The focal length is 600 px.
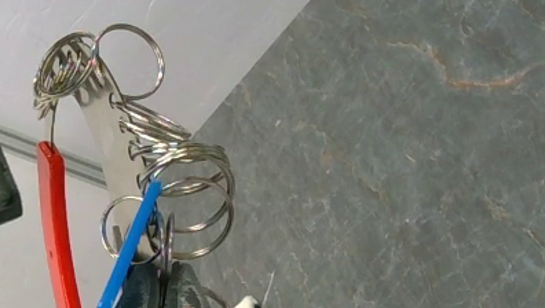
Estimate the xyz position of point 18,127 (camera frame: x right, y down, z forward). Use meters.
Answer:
(-0.430, -0.048, 0.963)

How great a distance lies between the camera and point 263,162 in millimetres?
754

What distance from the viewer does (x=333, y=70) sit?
708 millimetres

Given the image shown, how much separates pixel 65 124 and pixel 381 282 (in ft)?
2.136

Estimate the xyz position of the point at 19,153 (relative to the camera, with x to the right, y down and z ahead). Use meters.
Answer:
(-0.434, -0.003, 0.975)

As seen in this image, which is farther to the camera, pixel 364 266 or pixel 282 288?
pixel 282 288

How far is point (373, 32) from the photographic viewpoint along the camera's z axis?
2.211 ft

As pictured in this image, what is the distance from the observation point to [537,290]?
0.414 meters

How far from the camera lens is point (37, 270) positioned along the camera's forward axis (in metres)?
0.870

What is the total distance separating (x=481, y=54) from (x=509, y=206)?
0.147 metres

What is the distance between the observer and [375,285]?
527mm

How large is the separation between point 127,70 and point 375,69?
421 millimetres

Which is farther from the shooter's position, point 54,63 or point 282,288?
point 282,288

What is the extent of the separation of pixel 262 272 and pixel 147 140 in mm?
541

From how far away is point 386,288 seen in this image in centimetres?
51.6

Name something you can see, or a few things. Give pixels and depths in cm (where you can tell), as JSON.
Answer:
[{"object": "grey marbled tabletop", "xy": [474, 216], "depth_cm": 47.6}, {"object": "thin silvery metal keyring", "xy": [110, 146]}]

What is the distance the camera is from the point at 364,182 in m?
0.591

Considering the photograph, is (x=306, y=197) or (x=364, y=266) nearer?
(x=364, y=266)
